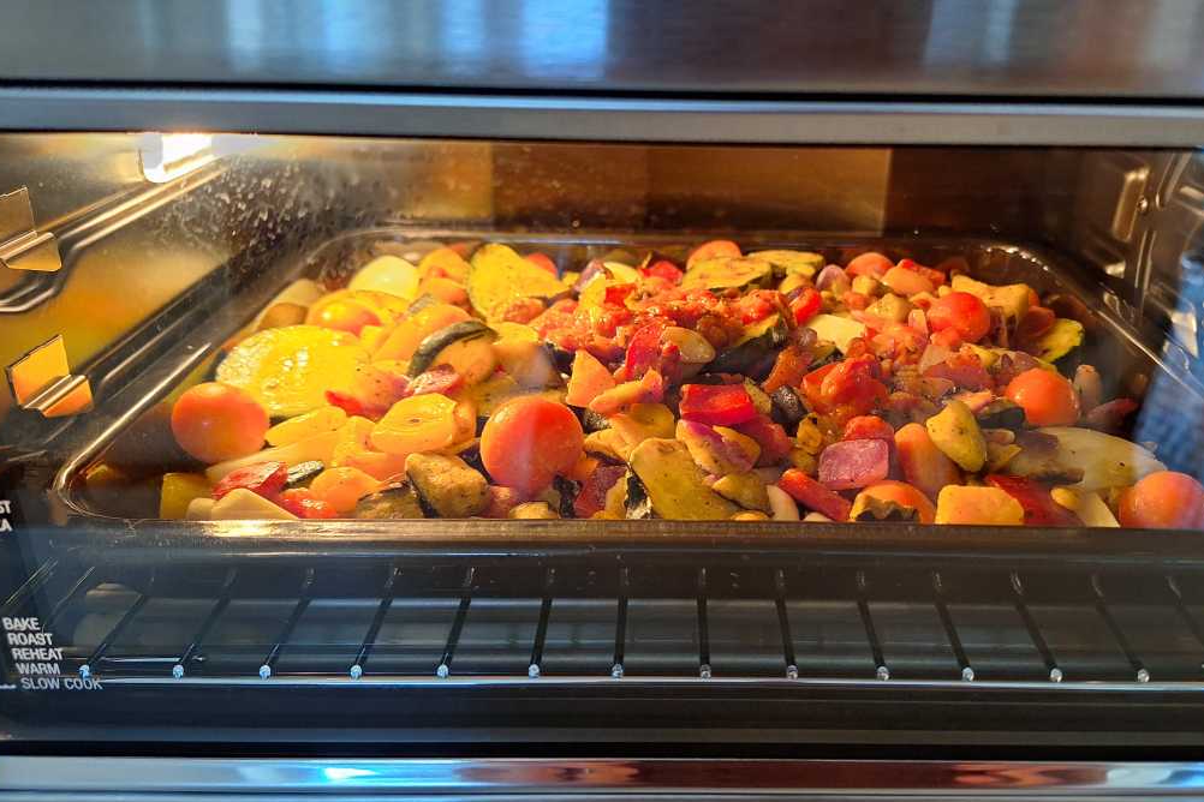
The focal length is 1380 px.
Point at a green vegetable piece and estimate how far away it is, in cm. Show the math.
Location: (671, 485)
Edges: (629, 459), (727, 518)
Span in the image = √((727 − 629)² + (518 − 459)²) = 114 px
True span ≈ 3.6 cm
Depth = focal length × true span ÷ span in the image = 1380 × 3.6 ÷ 114 = 43.6 cm
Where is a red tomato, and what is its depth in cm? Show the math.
Location: (531, 443)
Edges: (483, 466), (579, 423)
Span in the image = √((579 − 483)² + (466 − 423)²) = 105 px
True span ≈ 3.4 cm
Depth = focal length × true span ÷ span in the image = 1380 × 3.4 ÷ 105 = 44.7 cm
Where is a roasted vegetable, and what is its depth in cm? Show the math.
Location: (1086, 459)
Edges: (1012, 458), (1166, 467)
Span in the image = √((1166 − 1012)² + (467 − 458)²) = 154 px
True span ≈ 5.1 cm
Depth = focal length × true span ÷ span in the image = 1380 × 5.1 ÷ 154 = 45.7 cm
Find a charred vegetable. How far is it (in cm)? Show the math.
Location: (457, 351)
Edges: (406, 364), (492, 346)
Span in the image = √((492 − 406)² + (364 − 346)²) = 88 px
True span ≈ 3.1 cm
Depth = focal length × true span ÷ span in the image = 1380 × 3.1 ÷ 88 = 48.6 cm
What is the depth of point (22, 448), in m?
0.39
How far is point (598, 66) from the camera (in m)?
0.34
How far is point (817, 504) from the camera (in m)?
0.44
